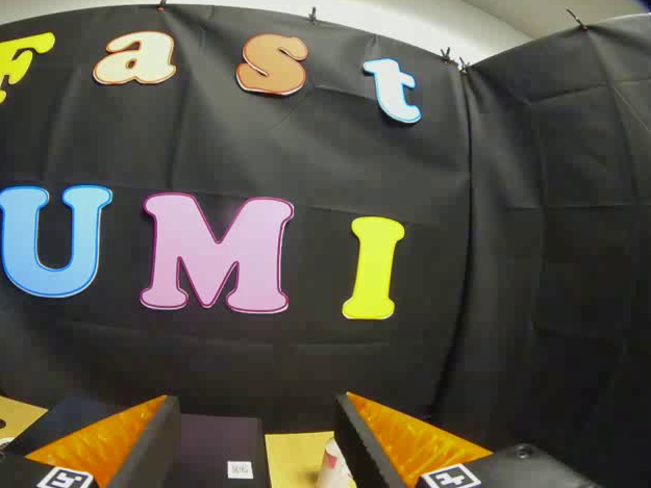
Prompt: So how far away from us is the small cup at [331, 469] in this picture?
Options: 17.4 inches | 6.5 inches | 10.6 inches
Response: 17.4 inches

Prompt: So how far away from us is the point at [31, 381] in this picture?
Options: 5.7 inches | 11.4 inches | 22.5 inches | 2.9 inches
Response: 22.5 inches

Prompt: So how far away from us is the point at [81, 302] in this picture?
Options: 25.5 inches | 5.7 inches | 12.0 inches
Response: 25.5 inches

Prompt: So how far away from us is the point at [222, 43] in this picture?
Options: 31.6 inches | 47.1 inches | 70.3 inches
Response: 31.6 inches

